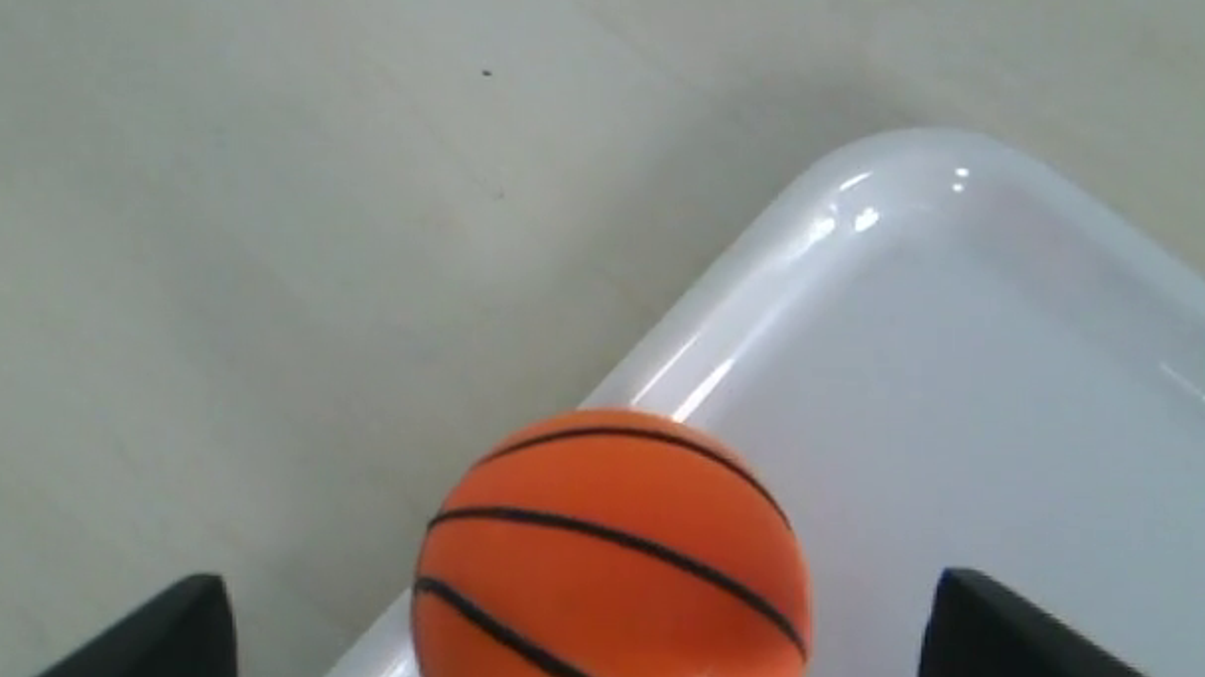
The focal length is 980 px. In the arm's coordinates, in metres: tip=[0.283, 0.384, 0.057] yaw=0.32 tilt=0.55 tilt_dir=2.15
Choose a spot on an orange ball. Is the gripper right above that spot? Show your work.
Orange ball: pixel (612, 612)
Where the gripper would land: (582, 640)
Offset right in the image ≈ 0.003 m
Offset up in the image ≈ 0.004 m
Image right, in the arm's axes = (cos(yaw), sin(yaw)) = (cos(0.32), sin(0.32)) = (0.949, 0.315)
Image up, in the arm's axes = (-sin(yaw), cos(yaw)) = (-0.315, 0.949)
Move = offset right * image right + offset up * image up = 0.003 * (0.949, 0.315) + 0.004 * (-0.315, 0.949) = (0.002, 0.005) m
New position = tip + move = (0.283, 0.384) + (0.002, 0.005) = (0.285, 0.389) m
Distance to move = sqrt(0.002^2 + 0.005^2) = 0.005 m
Lined up (within 0.02 m)? 0.005 < 0.02, so yes
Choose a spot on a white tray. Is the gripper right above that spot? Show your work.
White tray: pixel (985, 386)
Where the gripper would land: (582, 640)
Offset right in the image ≈ 0.068 m
Offset up in the image ≈ 0.045 m
Image right, in the arm's axes = (cos(yaw), sin(yaw)) = (cos(0.32), sin(0.32)) = (0.949, 0.315)
Image up, in the arm's axes = (-sin(yaw), cos(yaw)) = (-0.315, 0.949)
Move = offset right * image right + offset up * image up = 0.068 * (0.949, 0.315) + 0.045 * (-0.315, 0.949) = (0.050, 0.064) m
New position = tip + move = (0.283, 0.384) + (0.050, 0.064) = (0.333, 0.448) m
Distance to move = sqrt(0.050^2 + 0.064^2) = 0.081 m
Lined up (within 0.02 m)? 0.081 >= 0.02, so no
